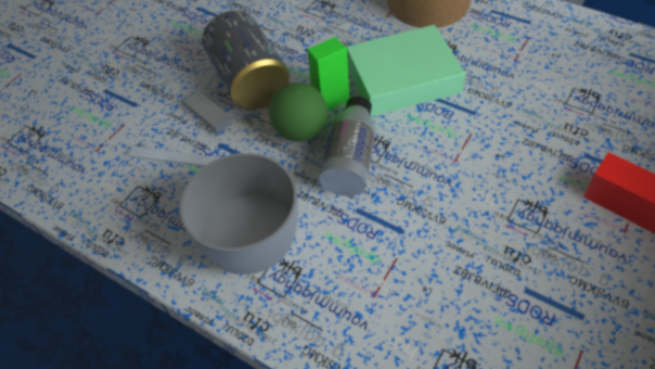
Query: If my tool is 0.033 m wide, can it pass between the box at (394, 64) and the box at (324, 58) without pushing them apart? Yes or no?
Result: no
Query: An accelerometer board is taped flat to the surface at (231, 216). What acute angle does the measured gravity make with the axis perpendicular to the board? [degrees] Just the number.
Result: 0
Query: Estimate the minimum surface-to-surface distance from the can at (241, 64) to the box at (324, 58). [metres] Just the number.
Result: 0.027
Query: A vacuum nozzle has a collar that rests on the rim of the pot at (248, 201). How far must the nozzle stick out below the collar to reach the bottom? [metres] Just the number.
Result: 0.061
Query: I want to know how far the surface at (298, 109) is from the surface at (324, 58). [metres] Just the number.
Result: 0.064
